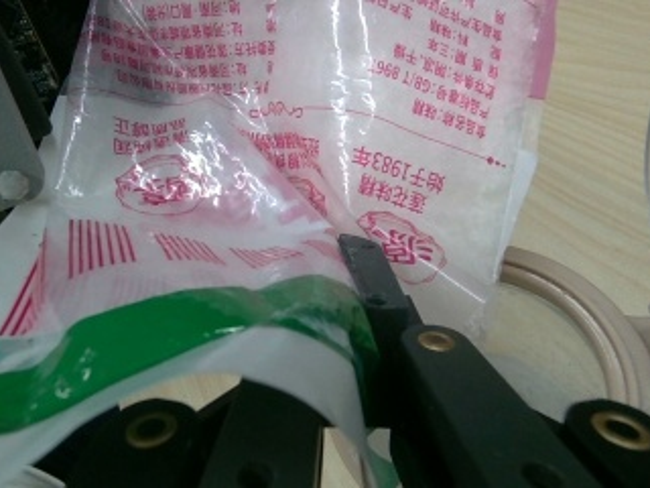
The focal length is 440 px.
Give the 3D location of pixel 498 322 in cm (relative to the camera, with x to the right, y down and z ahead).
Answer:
(8.1, 3.7, 21.3)

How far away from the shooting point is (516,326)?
0.687 feet

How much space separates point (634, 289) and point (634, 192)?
0.187 ft

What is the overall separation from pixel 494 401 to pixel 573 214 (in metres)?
0.206

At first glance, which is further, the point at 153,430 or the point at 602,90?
the point at 602,90

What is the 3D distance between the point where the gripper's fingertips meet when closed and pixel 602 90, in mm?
252

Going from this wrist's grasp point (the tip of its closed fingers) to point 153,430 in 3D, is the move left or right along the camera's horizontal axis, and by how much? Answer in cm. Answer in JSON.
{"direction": "left", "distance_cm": 2.4}

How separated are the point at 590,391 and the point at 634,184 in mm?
114

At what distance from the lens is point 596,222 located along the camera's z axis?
22.8cm

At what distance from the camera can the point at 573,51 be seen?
30.2cm

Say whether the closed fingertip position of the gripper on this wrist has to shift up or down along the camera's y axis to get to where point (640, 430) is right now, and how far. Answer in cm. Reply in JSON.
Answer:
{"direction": "down", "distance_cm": 1.7}

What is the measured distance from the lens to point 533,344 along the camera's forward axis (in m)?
0.203

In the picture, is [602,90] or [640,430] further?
[602,90]

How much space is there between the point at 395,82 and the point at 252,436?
0.131 meters

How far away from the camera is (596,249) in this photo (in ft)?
0.722

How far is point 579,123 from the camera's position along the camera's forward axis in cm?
26.7

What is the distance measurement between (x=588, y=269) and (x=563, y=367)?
51 mm

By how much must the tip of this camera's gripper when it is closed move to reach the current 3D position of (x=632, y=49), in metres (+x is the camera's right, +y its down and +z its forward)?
(0.191, -0.128, 0.175)

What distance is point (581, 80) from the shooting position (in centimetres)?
28.5

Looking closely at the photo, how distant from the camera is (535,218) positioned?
0.239 m

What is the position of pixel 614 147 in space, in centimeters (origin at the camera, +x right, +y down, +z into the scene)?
(15.8, -5.3, 25.0)

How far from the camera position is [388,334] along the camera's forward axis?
84 millimetres

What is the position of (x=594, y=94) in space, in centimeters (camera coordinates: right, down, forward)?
(16.2, -9.0, 27.6)

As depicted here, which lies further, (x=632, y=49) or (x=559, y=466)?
(x=632, y=49)

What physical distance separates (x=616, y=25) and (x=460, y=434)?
1.152 feet
